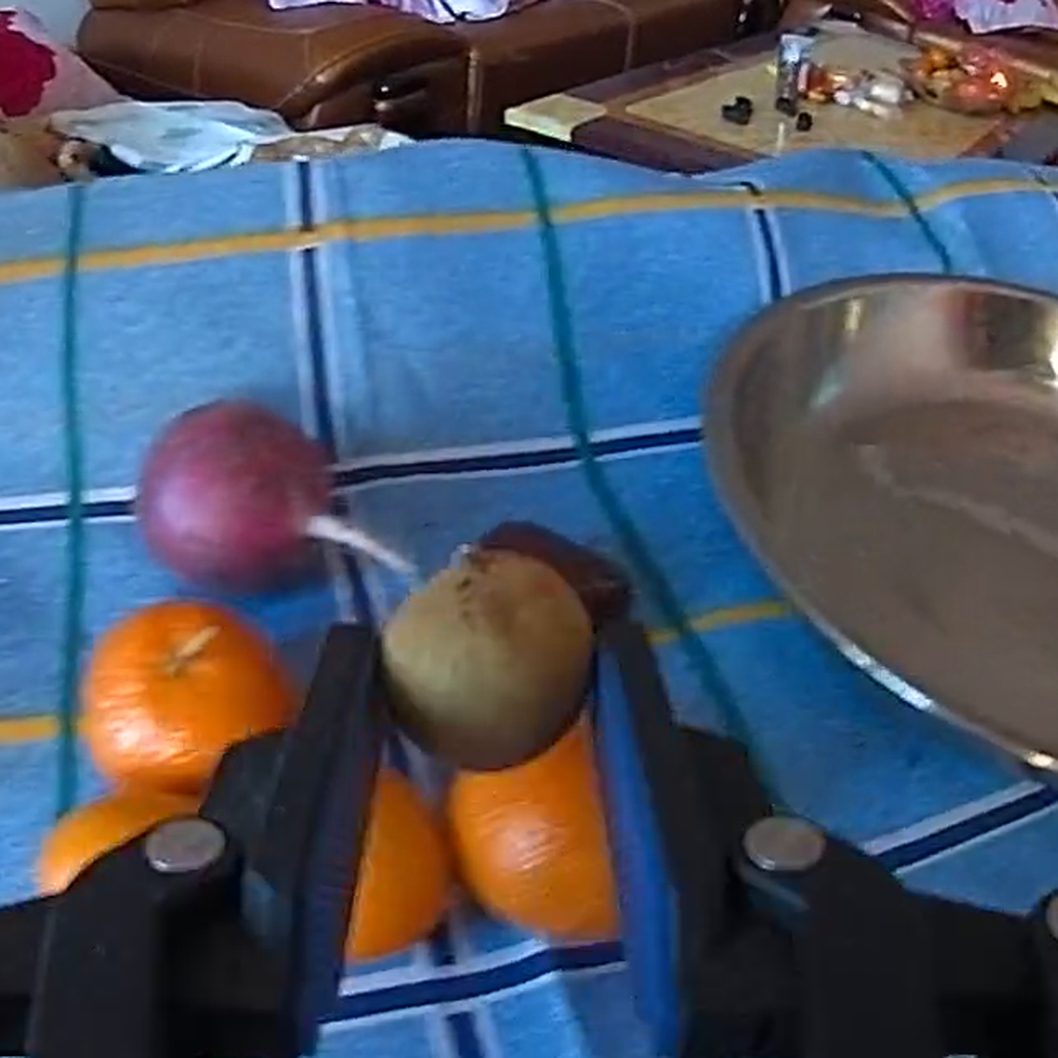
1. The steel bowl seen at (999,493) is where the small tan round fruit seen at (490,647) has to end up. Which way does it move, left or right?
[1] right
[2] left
[1] right
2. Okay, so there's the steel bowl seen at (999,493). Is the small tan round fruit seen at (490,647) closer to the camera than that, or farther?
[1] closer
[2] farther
[1] closer
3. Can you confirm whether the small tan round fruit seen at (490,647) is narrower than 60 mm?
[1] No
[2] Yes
[2] Yes
